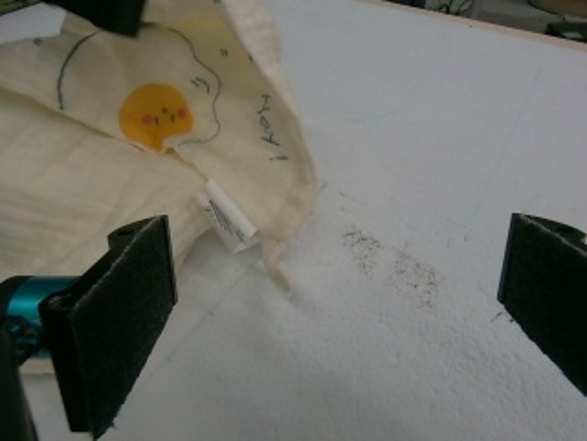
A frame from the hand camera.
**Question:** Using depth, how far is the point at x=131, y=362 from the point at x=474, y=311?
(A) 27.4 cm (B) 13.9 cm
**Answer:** B

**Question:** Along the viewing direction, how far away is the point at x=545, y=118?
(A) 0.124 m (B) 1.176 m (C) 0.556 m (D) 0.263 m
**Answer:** D

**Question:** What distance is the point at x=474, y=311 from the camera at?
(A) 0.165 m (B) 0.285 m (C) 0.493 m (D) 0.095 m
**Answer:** A

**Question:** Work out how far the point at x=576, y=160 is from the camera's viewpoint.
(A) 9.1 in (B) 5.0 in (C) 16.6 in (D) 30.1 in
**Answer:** A

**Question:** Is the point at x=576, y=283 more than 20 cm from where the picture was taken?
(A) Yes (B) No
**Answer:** B

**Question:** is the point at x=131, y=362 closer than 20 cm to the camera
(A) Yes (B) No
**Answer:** A

